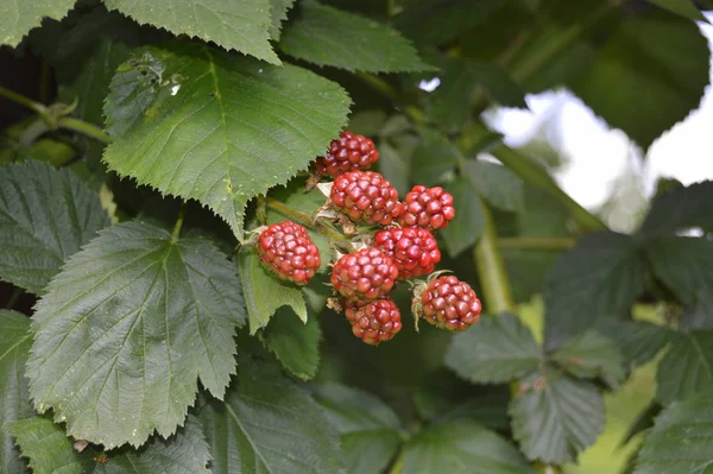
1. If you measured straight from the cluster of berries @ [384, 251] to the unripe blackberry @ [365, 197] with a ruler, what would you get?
15 mm.
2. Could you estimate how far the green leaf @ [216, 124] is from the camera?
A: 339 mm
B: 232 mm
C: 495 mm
A: 339 mm
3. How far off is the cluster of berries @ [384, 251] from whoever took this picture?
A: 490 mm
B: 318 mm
B: 318 mm
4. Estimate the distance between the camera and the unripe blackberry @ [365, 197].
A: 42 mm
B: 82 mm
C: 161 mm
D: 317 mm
D: 317 mm
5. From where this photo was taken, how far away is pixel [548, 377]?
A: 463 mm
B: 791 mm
A: 463 mm
